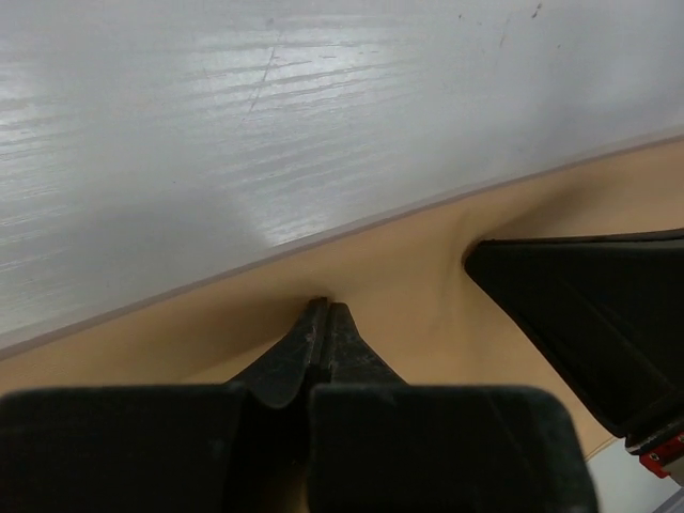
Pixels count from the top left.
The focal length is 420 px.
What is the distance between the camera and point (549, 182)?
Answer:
about 18.4 centimeters
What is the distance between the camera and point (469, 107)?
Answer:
about 15.2 centimeters
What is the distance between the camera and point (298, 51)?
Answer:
about 11.7 centimeters
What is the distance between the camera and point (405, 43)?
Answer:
about 13.2 centimeters
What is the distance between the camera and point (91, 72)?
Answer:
about 9.7 centimeters
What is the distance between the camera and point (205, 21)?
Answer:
about 10.4 centimeters
